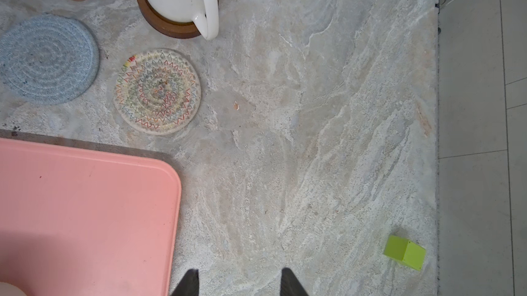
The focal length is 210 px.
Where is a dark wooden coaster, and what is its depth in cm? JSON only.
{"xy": [176, 30], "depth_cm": 27.4}
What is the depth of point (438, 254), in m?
0.376
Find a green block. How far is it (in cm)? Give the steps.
Pixel: (402, 250)
Edges: (401, 263), (409, 240)
Size in pixels = sqrt((409 - 401)**2 + (263 - 240)**2) = 24 px
Actual size ~ 3.1 cm
Depth = focal length * actual size / size in pixels = 210 * 3.1 / 24 = 27.1 cm
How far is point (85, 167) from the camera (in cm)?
24.4
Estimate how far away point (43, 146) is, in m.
0.229
